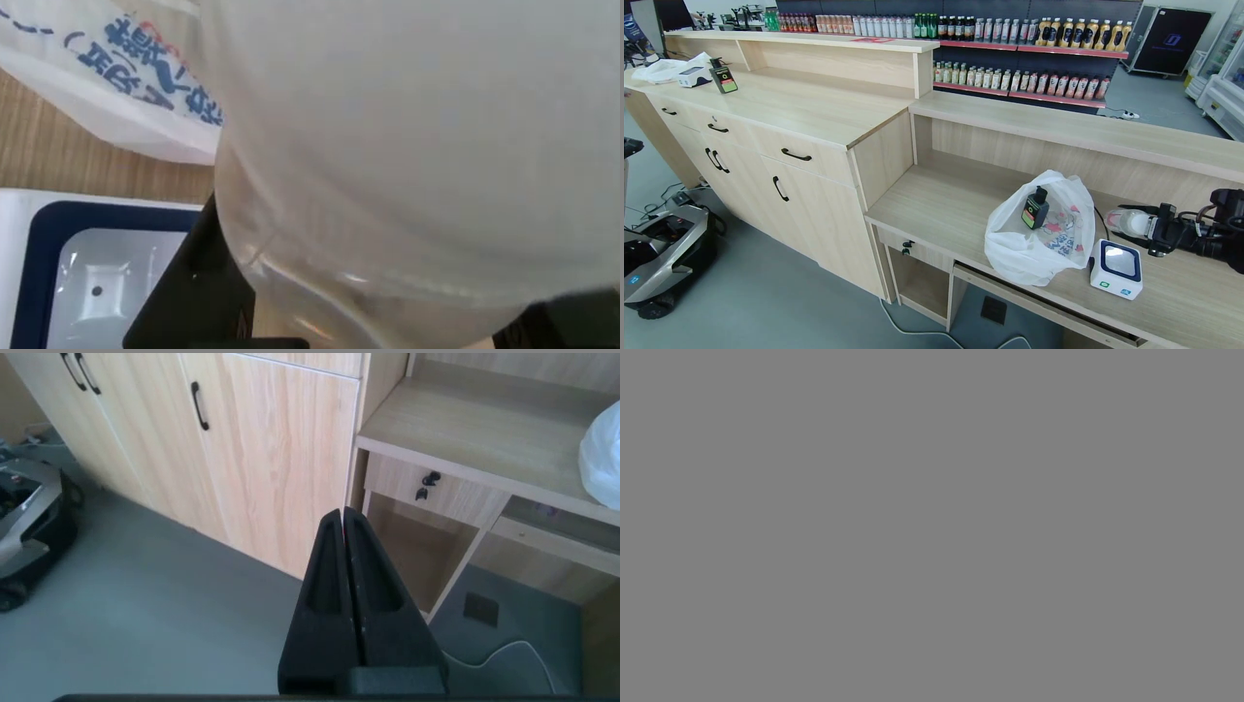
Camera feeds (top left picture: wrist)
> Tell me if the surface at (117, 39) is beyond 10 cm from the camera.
yes
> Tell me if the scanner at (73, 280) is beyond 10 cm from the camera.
yes
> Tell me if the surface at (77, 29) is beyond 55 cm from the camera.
no
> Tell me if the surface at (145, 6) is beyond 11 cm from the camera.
yes
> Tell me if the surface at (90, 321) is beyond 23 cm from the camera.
no
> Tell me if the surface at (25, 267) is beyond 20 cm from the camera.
no
